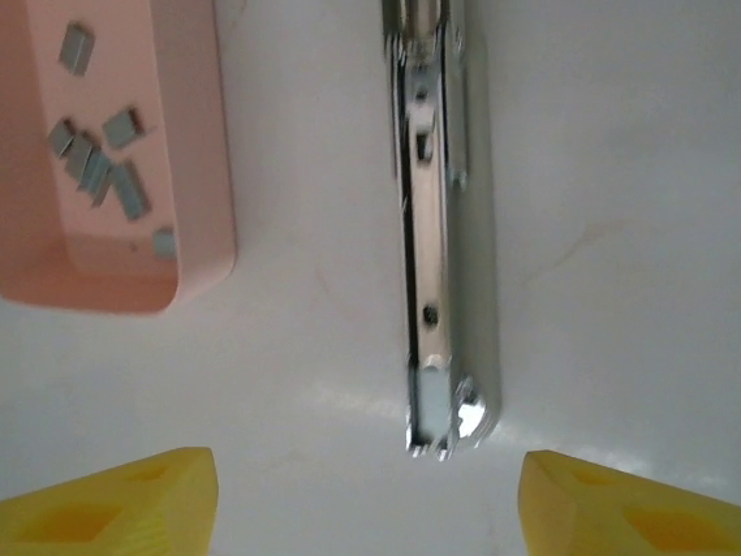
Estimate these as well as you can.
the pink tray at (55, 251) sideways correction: Left by 167 millimeters.
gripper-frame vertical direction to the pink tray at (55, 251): Down.
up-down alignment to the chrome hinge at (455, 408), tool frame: Down by 44 millimeters.
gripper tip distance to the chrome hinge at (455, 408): 89 millimeters.
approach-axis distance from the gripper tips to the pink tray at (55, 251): 182 millimeters.
